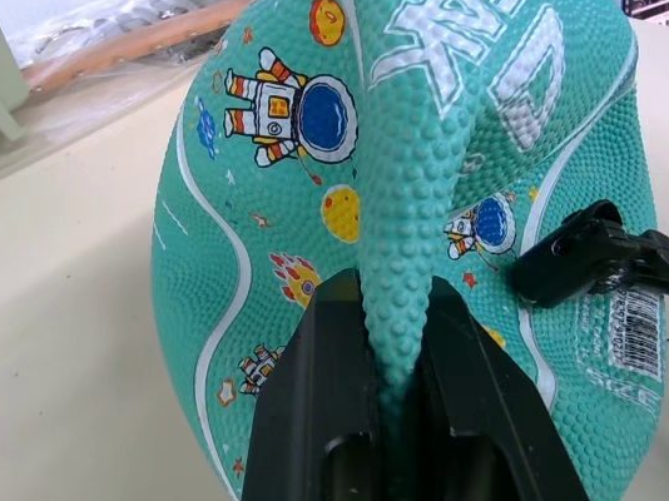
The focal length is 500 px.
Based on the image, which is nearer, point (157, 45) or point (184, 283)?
point (184, 283)

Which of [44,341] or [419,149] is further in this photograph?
[44,341]

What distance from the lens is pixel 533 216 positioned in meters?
0.154

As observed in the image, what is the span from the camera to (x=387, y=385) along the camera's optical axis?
66mm

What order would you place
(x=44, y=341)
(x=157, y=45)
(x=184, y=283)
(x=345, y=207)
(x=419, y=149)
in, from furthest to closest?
(x=157, y=45)
(x=44, y=341)
(x=184, y=283)
(x=345, y=207)
(x=419, y=149)

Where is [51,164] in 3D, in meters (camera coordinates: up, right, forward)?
(0.055, -0.181, 0.312)

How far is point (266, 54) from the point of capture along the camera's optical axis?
10.5 cm

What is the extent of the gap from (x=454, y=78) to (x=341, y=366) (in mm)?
42

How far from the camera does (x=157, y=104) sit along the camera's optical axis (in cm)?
36.6

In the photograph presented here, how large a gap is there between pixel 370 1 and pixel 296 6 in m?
0.024

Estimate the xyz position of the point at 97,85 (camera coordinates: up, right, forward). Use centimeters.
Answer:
(12.6, -18.2, 37.1)

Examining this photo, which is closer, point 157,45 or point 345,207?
point 345,207

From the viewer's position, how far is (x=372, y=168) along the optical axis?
0.070 meters

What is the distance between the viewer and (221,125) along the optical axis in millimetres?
117

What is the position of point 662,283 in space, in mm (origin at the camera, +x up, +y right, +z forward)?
(-9, 90, 136)

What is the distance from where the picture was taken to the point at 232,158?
0.117 m

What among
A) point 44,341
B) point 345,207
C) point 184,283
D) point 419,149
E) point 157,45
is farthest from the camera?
point 157,45

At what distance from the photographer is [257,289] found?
0.127m

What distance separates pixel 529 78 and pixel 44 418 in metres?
0.206

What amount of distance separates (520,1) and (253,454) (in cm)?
8.1

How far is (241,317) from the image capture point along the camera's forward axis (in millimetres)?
129

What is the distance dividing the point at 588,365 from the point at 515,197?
2.04 inches
